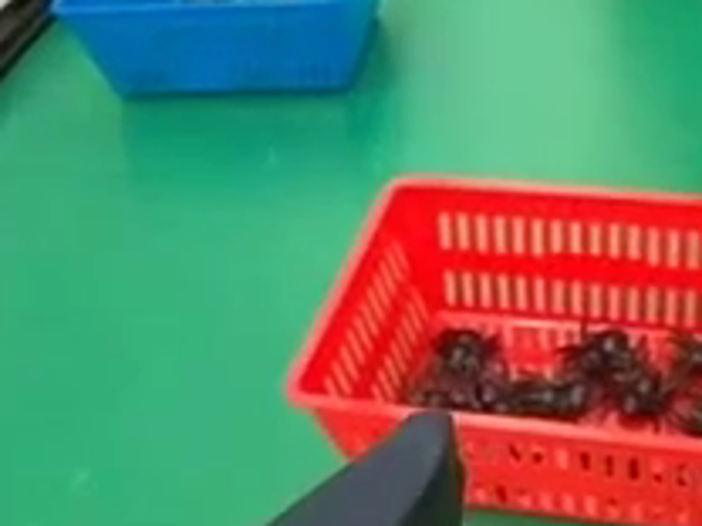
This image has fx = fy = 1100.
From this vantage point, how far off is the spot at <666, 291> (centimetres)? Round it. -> 39 centimetres, roughly.
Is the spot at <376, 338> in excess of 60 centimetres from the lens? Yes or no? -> No
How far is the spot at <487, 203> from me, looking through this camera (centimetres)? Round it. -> Somewhere near 40 centimetres.
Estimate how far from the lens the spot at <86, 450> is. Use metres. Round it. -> 0.41 metres.
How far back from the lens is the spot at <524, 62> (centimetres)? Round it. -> About 57 centimetres.
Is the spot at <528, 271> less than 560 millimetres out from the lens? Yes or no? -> Yes
